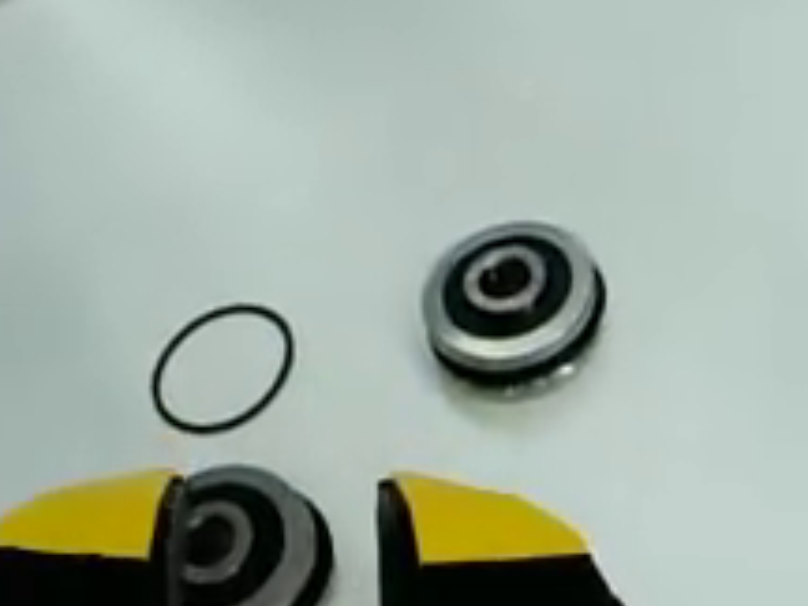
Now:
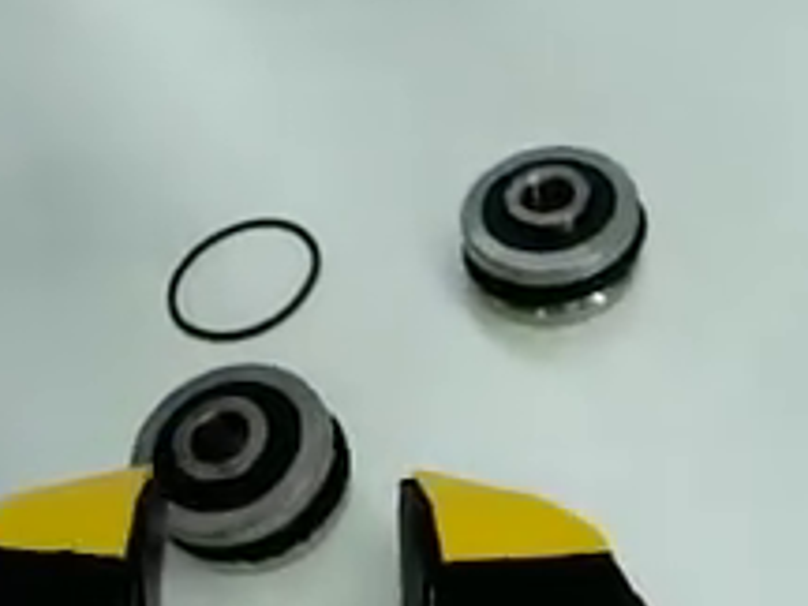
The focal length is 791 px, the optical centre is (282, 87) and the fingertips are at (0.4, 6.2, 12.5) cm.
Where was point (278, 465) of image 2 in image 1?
[265, 564]
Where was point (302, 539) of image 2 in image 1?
out of view
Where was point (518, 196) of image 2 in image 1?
[476, 281]
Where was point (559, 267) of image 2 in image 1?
[522, 351]
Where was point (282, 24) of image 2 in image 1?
[244, 74]
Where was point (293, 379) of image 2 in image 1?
[274, 480]
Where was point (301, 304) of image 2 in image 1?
[278, 393]
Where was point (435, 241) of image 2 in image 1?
[404, 319]
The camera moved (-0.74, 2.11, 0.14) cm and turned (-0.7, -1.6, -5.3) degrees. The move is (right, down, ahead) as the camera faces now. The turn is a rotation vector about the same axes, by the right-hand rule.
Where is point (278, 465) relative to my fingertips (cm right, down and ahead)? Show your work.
Match in image 1: (265, 564)
Lens distortion: too large to triangulate
Depth ≈ 13.4 cm
Right of the camera ≈ -0.1 cm
Down from the camera ≈ 7.0 cm
Offset = (right, down, depth) − fingertips = (-0.1, 7.0, 13.4) − (0.4, 6.2, 12.5) = (-0.5, 0.8, 0.9) cm
Between the fingers? maybe
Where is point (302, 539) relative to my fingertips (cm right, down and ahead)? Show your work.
Match in image 1: out of view, so can't triangulate
Depth ≈ 13.0 cm
Right of the camera ≈ 0.4 cm
Down from the camera ≈ 8.4 cm
Offset = (right, down, depth) − fingertips = (0.4, 8.4, 13.0) − (0.4, 6.2, 12.5) = (0.0, 2.2, 0.5) cm
Between the fingers? no
